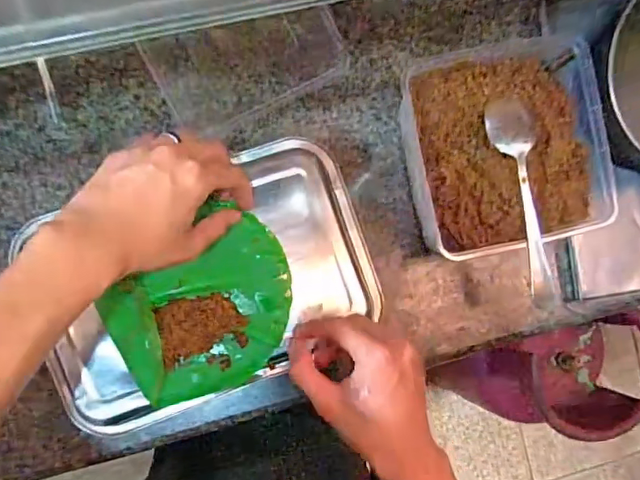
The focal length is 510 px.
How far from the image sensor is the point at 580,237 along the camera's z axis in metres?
0.516

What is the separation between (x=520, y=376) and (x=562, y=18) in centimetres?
68.6

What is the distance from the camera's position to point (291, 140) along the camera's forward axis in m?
0.503

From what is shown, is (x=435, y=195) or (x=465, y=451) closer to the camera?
(x=435, y=195)

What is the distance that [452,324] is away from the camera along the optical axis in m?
0.504

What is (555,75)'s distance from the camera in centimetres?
47.5

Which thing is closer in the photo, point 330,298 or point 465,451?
point 330,298

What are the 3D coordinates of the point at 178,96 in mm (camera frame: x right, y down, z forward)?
(-128, -126, 491)

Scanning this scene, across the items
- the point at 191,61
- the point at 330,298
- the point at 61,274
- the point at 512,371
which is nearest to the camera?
the point at 61,274

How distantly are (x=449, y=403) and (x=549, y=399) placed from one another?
524 mm

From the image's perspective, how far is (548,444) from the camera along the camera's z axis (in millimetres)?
1461

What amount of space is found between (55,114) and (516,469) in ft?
4.892

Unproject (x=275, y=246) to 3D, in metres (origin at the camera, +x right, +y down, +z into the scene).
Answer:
(-0.038, 0.008, 0.447)

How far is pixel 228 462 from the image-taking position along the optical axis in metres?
0.453

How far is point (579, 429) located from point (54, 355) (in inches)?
36.11

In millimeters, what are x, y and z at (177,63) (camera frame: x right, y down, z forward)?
(-128, -155, 492)

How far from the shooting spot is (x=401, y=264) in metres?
0.503

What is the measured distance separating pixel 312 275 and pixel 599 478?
151.7 cm

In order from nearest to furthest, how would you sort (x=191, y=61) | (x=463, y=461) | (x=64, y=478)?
(x=191, y=61) < (x=64, y=478) < (x=463, y=461)

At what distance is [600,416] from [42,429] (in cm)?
92.7

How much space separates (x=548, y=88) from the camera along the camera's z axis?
466mm

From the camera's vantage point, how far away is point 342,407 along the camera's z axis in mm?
375

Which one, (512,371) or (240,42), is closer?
(240,42)
